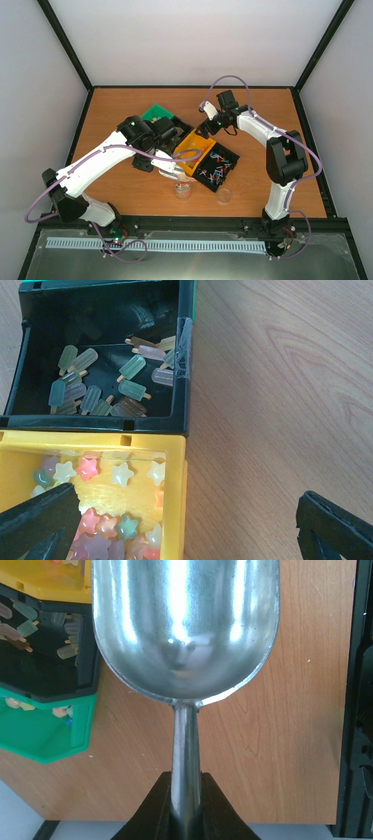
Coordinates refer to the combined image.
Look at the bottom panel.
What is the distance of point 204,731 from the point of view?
1.151 feet

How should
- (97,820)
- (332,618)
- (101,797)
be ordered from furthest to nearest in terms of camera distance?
(97,820)
(101,797)
(332,618)

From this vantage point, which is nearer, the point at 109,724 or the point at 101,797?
the point at 109,724

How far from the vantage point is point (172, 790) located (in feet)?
0.240

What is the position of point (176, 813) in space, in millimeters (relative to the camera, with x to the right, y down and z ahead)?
(-3, 34, 69)

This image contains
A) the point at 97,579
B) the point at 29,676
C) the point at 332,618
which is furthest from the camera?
the point at 29,676

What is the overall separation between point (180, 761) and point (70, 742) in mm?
331

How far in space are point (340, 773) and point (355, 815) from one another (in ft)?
0.390

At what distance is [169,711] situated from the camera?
34.1 centimetres

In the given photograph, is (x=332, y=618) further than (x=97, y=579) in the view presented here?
Yes

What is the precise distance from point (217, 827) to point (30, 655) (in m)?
0.342

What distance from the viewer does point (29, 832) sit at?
623 millimetres

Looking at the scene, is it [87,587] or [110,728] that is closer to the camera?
[87,587]

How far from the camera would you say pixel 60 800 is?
549 millimetres

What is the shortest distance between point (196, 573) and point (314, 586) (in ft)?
0.534

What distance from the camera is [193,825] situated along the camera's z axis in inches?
2.63

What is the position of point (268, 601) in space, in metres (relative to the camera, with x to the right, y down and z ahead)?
(0.041, -0.050, 0.116)

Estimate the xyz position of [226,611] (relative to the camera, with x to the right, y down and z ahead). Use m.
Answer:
(0.022, -0.047, 0.124)

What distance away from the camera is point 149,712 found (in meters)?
0.348

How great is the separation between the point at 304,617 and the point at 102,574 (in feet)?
0.685

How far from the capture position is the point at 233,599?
4.84 inches

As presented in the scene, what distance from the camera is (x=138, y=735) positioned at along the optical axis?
1.245ft

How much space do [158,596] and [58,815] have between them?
672mm
